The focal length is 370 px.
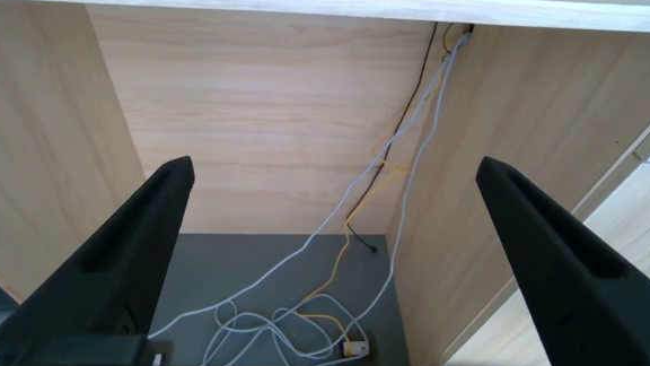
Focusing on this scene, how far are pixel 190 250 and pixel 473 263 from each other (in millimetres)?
869

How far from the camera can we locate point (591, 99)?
0.482 m

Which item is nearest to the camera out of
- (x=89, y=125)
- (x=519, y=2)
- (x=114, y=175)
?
(x=519, y=2)

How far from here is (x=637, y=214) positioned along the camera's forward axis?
0.456 metres

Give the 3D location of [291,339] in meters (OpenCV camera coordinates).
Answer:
(-0.092, 0.445, 1.081)

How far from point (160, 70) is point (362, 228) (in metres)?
0.782

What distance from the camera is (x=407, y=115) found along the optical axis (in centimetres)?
96.4

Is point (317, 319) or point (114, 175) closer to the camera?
point (114, 175)

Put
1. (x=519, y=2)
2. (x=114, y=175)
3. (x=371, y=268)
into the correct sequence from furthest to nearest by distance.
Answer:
(x=371, y=268) > (x=114, y=175) > (x=519, y=2)

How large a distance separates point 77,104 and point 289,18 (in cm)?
45.2

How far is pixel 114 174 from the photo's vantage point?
0.875 m

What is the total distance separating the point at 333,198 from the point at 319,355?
448 millimetres

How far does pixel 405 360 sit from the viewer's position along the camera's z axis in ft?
3.562

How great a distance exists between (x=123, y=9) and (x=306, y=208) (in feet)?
2.338

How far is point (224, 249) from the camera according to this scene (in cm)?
124.1

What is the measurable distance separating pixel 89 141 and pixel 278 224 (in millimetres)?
630

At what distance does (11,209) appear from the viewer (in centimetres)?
55.0

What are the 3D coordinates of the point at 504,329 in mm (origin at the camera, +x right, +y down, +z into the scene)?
(335, 272, 721)

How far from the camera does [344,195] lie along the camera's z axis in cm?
117.1

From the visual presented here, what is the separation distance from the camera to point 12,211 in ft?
1.813

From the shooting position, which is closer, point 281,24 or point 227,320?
point 281,24

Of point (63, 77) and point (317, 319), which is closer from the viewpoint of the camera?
point (63, 77)

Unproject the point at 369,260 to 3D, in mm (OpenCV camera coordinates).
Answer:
(149, 255, 1256)
